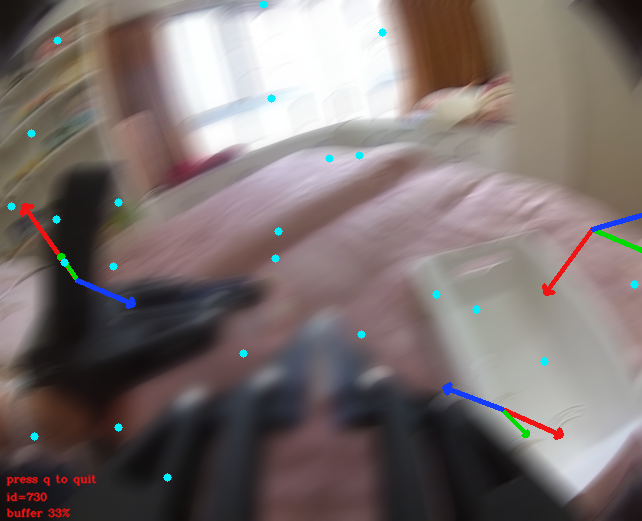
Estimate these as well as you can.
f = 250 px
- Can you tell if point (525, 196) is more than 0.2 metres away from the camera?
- Yes
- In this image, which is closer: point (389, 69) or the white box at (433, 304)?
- The white box at (433, 304)
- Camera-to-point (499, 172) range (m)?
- 1.15 metres
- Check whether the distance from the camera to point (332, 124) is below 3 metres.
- Yes
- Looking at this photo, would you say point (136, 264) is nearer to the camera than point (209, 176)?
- Yes
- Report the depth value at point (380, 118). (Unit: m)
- 1.84 metres
